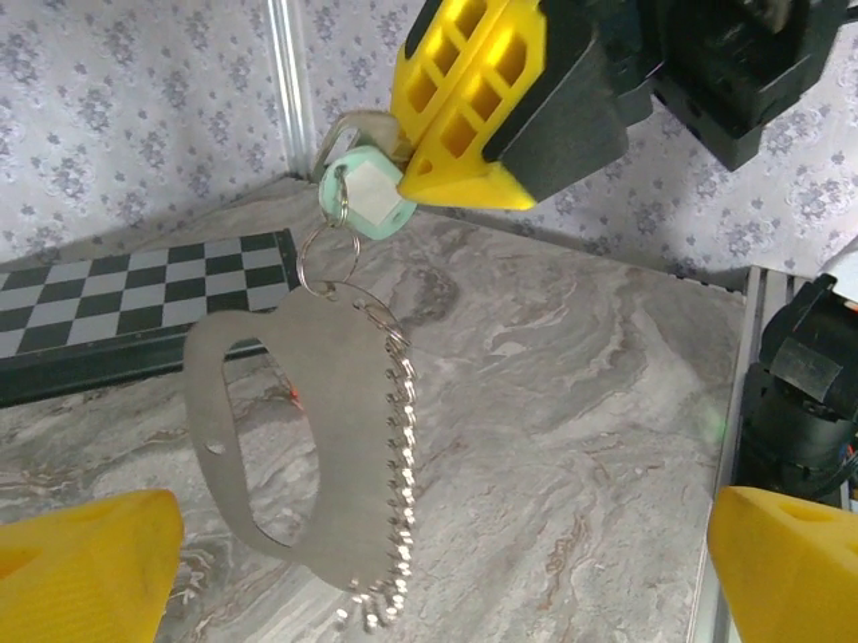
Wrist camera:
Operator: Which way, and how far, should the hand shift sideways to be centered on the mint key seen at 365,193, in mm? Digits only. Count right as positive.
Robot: -21
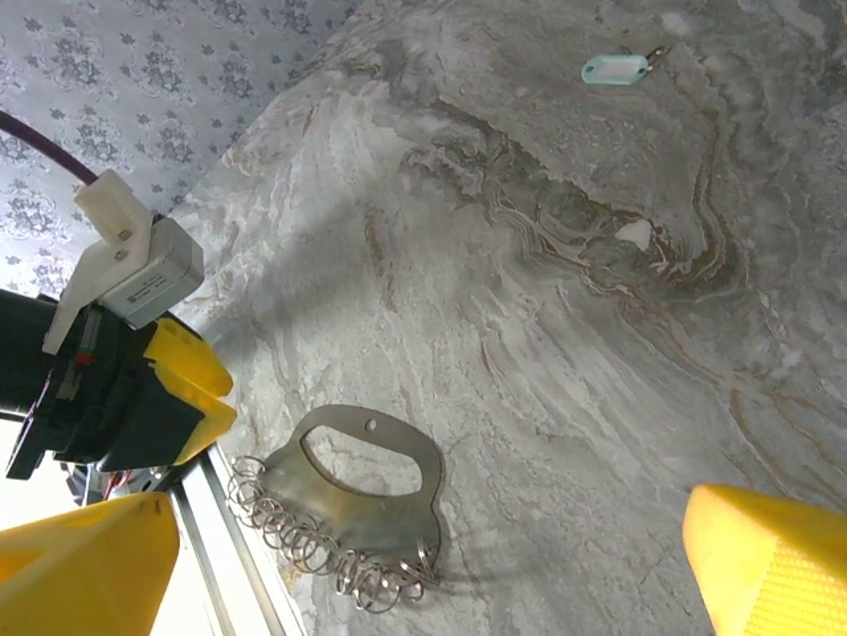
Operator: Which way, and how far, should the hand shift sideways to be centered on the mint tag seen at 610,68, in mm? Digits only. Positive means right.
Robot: +133
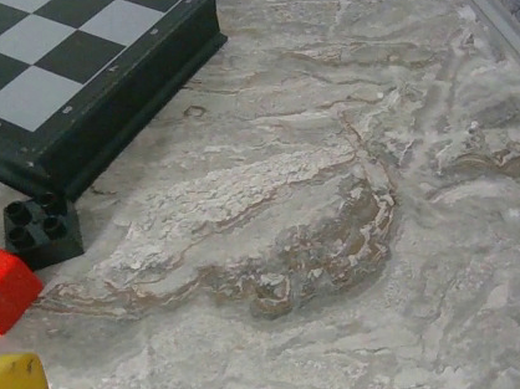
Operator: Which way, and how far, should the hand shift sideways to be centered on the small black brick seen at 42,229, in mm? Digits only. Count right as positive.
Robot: -118
